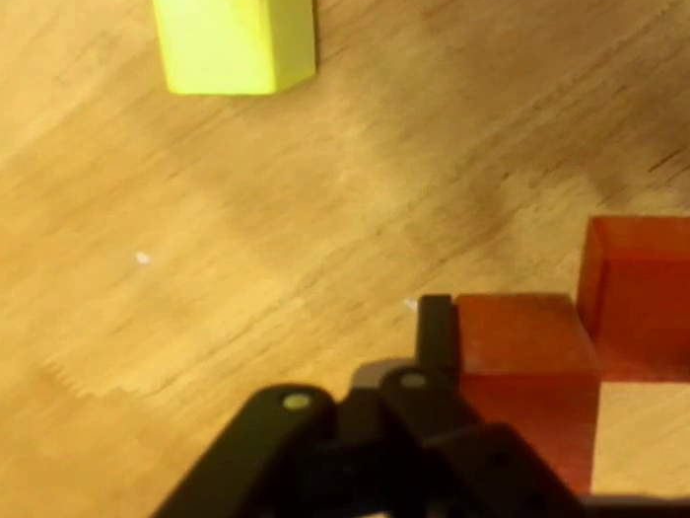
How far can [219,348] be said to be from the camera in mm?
262

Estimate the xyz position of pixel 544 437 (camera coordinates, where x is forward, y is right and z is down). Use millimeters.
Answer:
(144, 41, 37)

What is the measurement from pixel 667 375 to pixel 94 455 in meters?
0.22

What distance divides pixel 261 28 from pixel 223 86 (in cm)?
1.8

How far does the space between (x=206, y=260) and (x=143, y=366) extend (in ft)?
0.17

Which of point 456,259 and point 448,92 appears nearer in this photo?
point 448,92

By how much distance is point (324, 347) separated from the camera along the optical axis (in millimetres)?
255

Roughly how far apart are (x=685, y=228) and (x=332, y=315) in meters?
0.13

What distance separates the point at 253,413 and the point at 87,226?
155 mm

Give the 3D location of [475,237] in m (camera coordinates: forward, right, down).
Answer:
(0.228, 0.042, -0.007)

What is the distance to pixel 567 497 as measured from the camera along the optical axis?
83 mm

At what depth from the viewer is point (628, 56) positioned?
19.7cm

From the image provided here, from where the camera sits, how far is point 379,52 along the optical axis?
0.21m

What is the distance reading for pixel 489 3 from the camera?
0.650 feet

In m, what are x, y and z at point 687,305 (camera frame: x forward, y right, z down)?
(0.142, 0.071, 0.010)

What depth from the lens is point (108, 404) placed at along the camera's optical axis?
279 mm

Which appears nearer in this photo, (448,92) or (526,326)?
(526,326)

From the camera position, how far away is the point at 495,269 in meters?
0.23

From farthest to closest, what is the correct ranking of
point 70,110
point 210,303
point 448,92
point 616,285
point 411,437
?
point 210,303 > point 70,110 > point 448,92 > point 616,285 > point 411,437

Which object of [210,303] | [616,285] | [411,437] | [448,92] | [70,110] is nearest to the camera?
[411,437]

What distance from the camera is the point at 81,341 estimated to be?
269mm

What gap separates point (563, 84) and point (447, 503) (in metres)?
0.15
